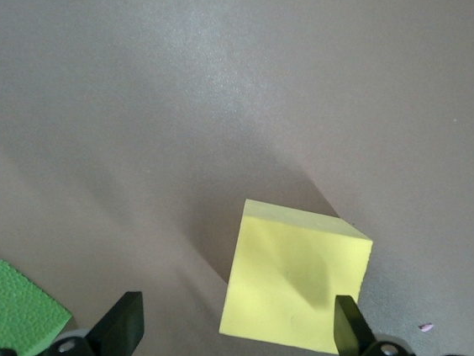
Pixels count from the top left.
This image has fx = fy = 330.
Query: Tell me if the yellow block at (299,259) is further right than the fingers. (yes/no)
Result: yes
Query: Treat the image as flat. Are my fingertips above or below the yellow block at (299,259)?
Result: below
